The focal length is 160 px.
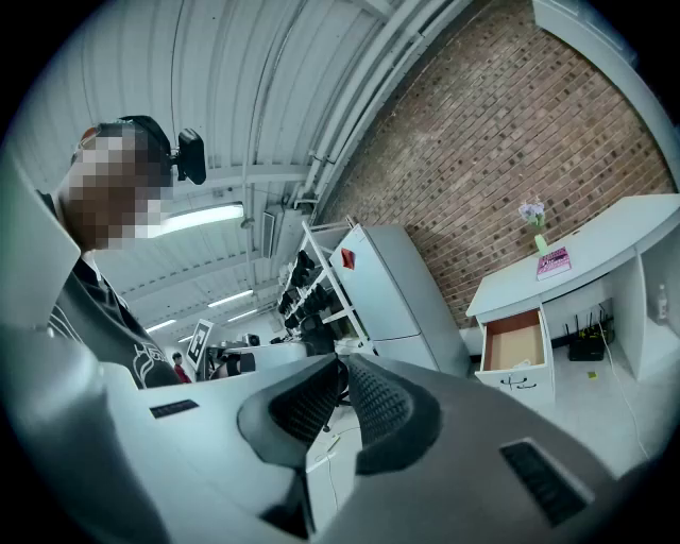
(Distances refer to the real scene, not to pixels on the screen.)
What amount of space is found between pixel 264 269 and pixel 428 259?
3854 mm

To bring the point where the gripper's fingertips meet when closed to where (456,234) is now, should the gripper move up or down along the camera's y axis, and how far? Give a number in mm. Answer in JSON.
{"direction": "up", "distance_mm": 359}

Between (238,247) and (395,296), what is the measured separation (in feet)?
9.837

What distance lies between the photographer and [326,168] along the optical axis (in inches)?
67.84

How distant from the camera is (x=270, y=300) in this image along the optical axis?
182.26 inches

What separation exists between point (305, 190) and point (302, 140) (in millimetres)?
637

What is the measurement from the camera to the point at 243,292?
3.860m

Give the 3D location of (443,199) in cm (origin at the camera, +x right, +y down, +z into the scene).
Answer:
(86.2, -60.3, 114.5)

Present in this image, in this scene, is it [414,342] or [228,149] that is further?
[228,149]

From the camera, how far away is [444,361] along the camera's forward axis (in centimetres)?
100.4

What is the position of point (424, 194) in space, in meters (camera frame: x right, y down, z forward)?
(0.748, -0.680, 1.261)

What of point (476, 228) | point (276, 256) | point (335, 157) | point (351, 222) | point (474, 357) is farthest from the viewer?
point (276, 256)

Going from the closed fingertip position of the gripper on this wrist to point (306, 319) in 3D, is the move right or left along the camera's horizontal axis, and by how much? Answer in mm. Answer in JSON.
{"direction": "left", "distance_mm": 345}

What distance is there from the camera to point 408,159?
125.1 cm

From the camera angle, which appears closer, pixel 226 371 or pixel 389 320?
pixel 226 371

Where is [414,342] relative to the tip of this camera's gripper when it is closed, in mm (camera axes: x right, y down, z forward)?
(530, 453, 911)

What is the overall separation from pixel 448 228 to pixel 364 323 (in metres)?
1.100

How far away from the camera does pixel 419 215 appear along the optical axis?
136.3 centimetres

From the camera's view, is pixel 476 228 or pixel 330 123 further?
pixel 330 123

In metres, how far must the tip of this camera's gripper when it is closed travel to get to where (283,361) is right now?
0.074

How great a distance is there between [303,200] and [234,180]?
3.074ft

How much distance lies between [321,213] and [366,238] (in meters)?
1.700

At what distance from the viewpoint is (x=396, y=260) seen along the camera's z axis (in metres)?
1.173

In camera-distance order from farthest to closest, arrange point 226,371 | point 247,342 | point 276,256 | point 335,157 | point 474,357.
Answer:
1. point 276,256
2. point 335,157
3. point 474,357
4. point 247,342
5. point 226,371

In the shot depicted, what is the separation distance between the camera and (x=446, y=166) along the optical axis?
1.025 metres

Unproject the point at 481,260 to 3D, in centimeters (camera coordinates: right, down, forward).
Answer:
(112.1, -8.1, 103.2)

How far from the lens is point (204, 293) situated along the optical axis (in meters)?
3.385
